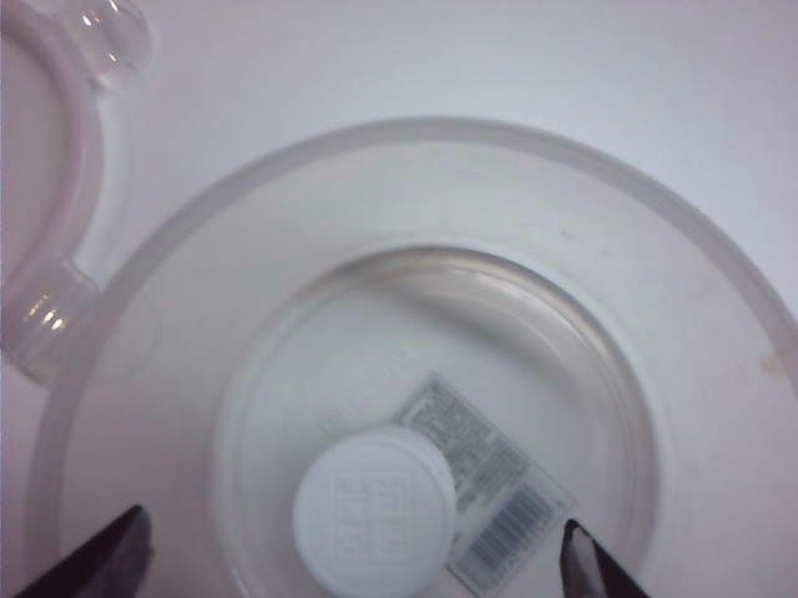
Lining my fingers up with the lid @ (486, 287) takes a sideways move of 0.034 metres to the right.
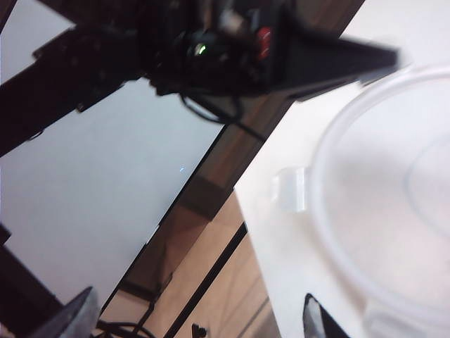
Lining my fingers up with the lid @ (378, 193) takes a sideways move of 0.149 metres to the right.
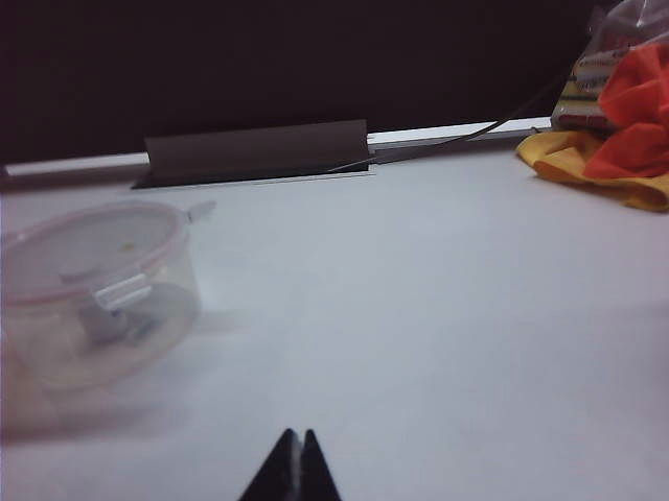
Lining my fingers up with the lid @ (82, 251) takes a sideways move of 0.218 metres to the left.
